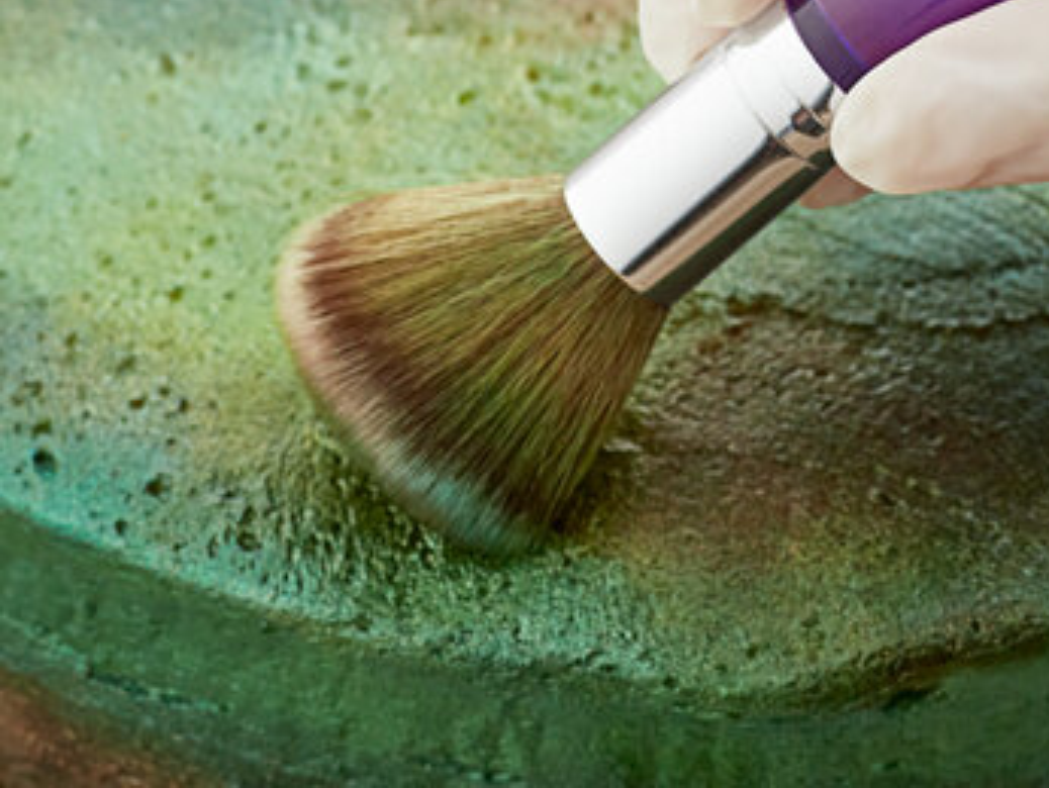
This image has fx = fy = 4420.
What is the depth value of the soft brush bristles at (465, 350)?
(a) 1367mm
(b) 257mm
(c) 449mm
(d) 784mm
c

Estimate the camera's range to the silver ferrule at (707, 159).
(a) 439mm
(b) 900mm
a

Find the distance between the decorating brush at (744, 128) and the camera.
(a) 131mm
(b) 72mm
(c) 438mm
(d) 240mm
c

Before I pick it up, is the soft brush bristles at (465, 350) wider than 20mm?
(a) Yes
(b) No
a

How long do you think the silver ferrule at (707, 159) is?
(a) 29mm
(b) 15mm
a

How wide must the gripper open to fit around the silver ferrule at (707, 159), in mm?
16mm

